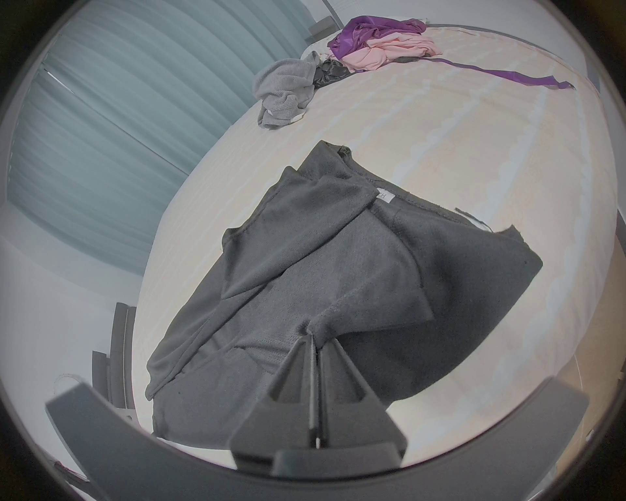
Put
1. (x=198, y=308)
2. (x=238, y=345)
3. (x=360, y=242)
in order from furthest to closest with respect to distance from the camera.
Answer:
1. (x=198, y=308)
2. (x=238, y=345)
3. (x=360, y=242)

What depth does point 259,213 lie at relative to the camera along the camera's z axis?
0.197 m

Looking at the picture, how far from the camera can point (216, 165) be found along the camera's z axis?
522 mm

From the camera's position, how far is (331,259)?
0.398 ft

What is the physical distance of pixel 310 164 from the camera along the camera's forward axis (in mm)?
179

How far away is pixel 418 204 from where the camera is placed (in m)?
0.113

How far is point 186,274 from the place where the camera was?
292 millimetres

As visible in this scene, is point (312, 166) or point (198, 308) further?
point (198, 308)

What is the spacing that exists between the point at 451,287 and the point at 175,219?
2.748 ft

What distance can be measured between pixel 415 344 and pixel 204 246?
0.338m

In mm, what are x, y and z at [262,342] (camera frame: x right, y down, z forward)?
(-39, 70, 119)

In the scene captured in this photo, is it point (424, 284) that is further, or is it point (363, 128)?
point (363, 128)

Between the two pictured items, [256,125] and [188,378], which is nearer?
[188,378]

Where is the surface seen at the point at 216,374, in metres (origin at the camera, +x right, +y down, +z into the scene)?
(-0.097, 0.124, 0.133)

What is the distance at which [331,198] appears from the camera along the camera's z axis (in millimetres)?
133

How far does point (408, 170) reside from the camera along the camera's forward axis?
12.8cm

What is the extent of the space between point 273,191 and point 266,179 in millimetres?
73

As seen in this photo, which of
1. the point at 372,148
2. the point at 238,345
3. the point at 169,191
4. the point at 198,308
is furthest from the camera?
the point at 169,191

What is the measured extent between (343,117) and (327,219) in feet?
0.653

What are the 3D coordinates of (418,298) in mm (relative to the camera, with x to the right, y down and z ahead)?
(57, 26, 81)

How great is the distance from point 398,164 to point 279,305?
0.162 meters

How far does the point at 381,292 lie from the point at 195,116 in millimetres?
1663

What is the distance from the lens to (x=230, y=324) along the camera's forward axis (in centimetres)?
16.4
